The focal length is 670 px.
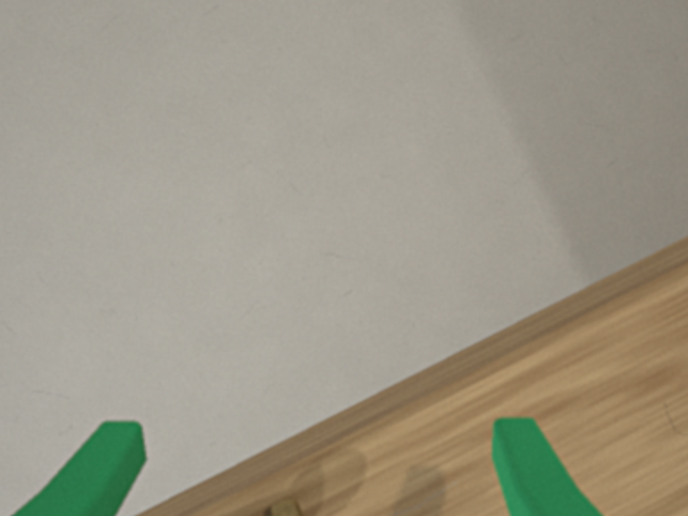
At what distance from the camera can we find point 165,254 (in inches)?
31.67

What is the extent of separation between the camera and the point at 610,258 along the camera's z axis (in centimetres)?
84.4

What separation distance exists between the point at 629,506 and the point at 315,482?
0.07 m

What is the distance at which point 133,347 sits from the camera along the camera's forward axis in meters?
0.80

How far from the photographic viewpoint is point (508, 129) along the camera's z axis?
837 mm

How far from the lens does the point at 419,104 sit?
830mm

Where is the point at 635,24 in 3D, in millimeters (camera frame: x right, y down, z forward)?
(371, -298, 851)

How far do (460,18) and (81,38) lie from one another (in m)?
0.46

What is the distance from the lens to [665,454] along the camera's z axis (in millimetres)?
152

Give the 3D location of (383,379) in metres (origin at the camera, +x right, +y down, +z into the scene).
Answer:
(0.049, 0.151, 0.820)

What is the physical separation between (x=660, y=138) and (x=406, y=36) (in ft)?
1.15

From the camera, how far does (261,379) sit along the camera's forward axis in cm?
81.0

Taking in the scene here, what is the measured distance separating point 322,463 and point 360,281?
675 millimetres

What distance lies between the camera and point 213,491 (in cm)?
15.6

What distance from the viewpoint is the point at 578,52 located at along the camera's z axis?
2.773 ft

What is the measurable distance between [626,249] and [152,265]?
593 millimetres

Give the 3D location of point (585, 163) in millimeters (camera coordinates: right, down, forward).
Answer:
(307, -120, 844)

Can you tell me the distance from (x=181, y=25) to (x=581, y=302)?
29.54 inches
